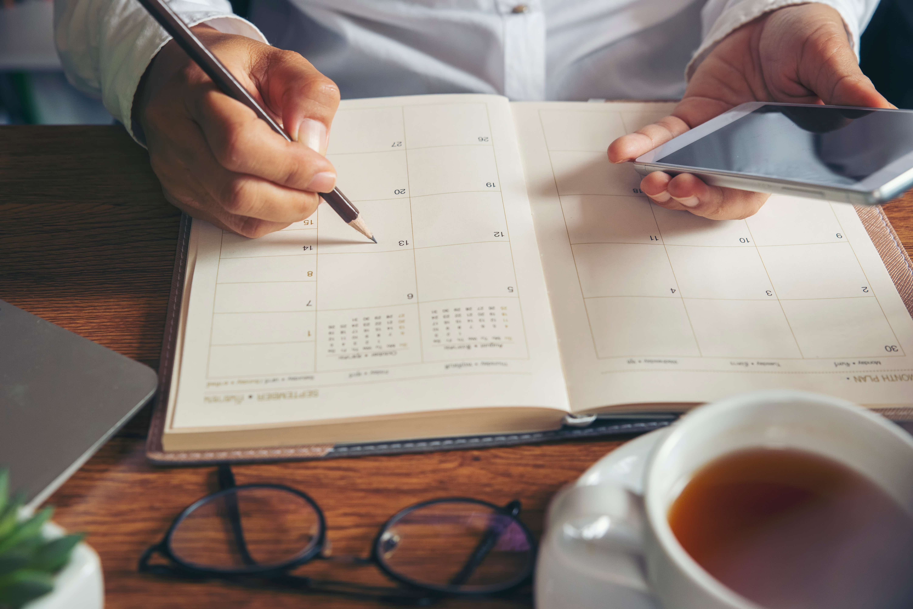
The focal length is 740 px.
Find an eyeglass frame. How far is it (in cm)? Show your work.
Pixel: (320, 546)
Endpoints: (151, 546), (534, 554)
Size in the image = sqrt((534 - 151)^2 + (554 - 546)^2) = 383 px
Physical size: about 13.4 cm
Depth = focal length * physical size / size in the image = 740 * 13.4 / 383 = 25.9 cm
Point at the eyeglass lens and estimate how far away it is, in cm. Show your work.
Pixel: (457, 548)
Endpoints: (377, 542), (532, 552)
Size in the image = sqrt((532 - 377)^2 + (552 - 542)^2) = 155 px
Physical size: about 5.5 cm
Depth = focal length * physical size / size in the image = 740 * 5.5 / 155 = 26.3 cm
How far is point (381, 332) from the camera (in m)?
0.31
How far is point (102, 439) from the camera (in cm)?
28.0
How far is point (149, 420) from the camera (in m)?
0.30
